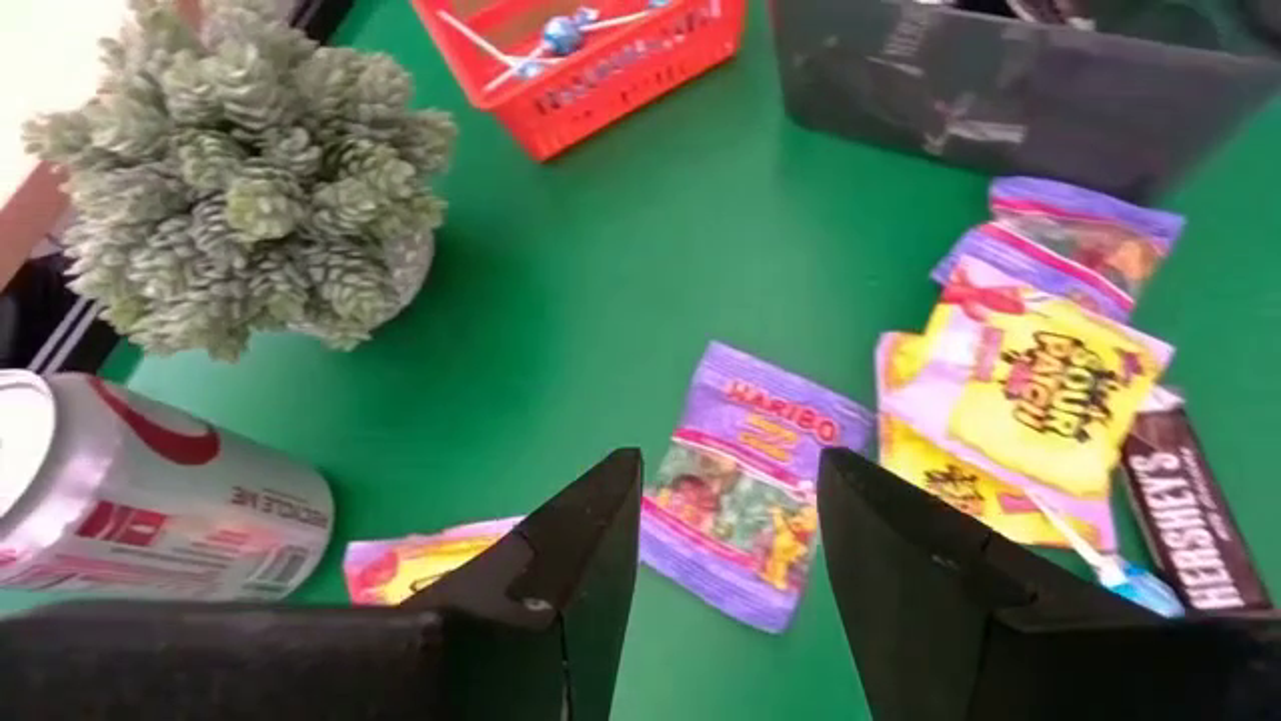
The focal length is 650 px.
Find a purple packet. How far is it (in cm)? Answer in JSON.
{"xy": [731, 499], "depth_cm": 25.3}
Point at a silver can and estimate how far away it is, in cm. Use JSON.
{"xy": [157, 509], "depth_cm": 20.2}
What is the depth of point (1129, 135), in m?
0.24
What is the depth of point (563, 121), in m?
0.33
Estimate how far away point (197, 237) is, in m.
0.22
